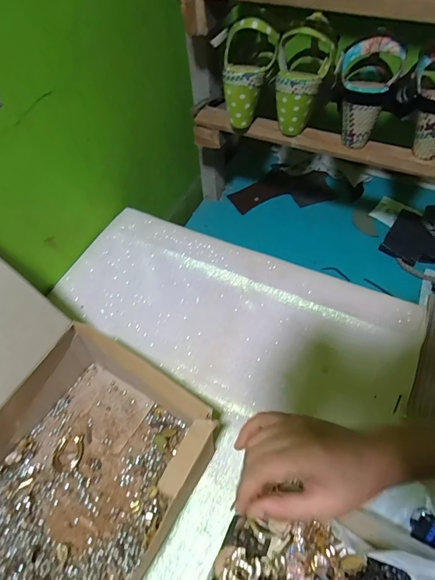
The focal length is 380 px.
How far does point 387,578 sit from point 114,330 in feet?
1.37

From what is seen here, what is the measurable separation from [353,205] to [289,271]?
369 millimetres

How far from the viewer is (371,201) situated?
85.1cm

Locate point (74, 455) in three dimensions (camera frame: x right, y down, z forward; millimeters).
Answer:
(-167, 194, 449)

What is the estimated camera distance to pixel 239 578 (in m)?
0.31

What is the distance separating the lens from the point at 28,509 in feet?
1.37

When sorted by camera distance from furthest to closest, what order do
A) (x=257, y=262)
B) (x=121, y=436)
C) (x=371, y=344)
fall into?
1. (x=257, y=262)
2. (x=371, y=344)
3. (x=121, y=436)

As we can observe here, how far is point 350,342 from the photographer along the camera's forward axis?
1.693ft

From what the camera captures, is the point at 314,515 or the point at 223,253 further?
the point at 223,253

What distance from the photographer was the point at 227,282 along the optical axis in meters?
0.58

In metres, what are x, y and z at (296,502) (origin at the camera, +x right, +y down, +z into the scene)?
(0.056, 0.150, 0.272)

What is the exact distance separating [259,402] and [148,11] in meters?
0.62

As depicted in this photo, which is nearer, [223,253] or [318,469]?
[318,469]

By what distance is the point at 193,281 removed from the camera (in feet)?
1.90

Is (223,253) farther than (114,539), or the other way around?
(223,253)

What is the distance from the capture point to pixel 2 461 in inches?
17.37

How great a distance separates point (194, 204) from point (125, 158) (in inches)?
7.34

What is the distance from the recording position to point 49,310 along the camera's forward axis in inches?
16.15

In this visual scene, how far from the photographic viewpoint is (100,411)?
0.48 m

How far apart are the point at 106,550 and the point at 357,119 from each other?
1.970ft

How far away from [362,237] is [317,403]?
0.42m

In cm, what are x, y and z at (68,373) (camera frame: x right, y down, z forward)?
(-19.4, 10.8, 49.9)

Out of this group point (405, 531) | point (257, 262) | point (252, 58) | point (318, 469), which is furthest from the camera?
point (252, 58)
